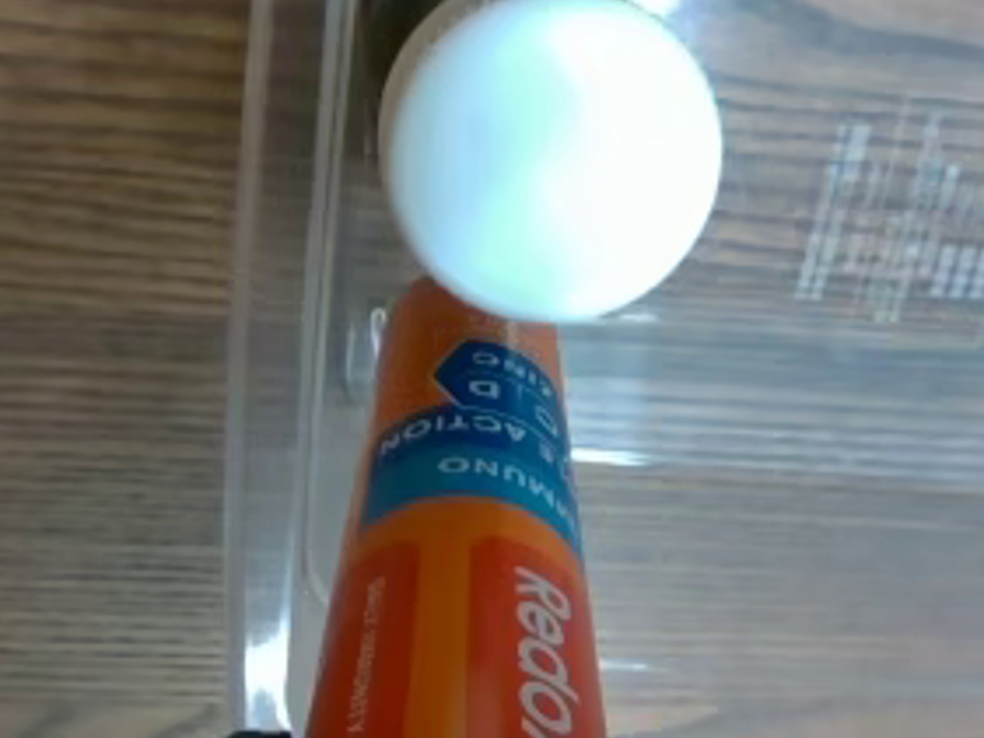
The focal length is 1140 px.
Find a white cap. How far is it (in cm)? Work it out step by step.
Position in the image: (551, 148)
Edge pixels: (379, 146), (719, 146)
Size in the image = 719 - 379 = 340 px
Actual size ≈ 2.9 cm
Distance = focal length * actual size / size in the image = 1140 * 2.9 / 340 = 9.7 cm
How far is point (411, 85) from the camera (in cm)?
9.4
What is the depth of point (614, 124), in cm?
9.5
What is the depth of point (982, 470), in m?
0.245
